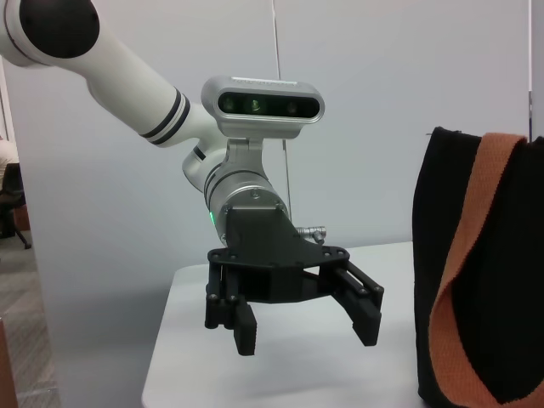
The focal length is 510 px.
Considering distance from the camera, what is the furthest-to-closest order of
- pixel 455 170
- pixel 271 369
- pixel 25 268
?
1. pixel 25 268
2. pixel 271 369
3. pixel 455 170

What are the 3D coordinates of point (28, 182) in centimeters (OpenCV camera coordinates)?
(-36.5, -3.4, 75.9)

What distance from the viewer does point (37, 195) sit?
765mm

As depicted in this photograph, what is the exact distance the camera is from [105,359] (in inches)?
32.86

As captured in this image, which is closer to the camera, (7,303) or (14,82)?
(14,82)

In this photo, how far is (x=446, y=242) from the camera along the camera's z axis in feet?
1.132

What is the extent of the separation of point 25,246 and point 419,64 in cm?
344.2

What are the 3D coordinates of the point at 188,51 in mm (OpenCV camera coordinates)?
(-128, -220, 737)

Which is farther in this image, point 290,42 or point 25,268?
point 25,268

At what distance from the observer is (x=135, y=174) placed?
77.8cm

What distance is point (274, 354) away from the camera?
1.663 ft

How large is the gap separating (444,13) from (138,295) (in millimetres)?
640

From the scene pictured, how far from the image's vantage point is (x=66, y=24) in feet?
1.377

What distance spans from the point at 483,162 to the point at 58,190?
63.9 cm

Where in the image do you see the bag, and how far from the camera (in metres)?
[475, 271], 0.320 metres

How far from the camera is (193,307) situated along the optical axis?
643 millimetres

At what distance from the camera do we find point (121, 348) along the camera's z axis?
83.4cm

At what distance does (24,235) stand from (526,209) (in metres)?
3.949
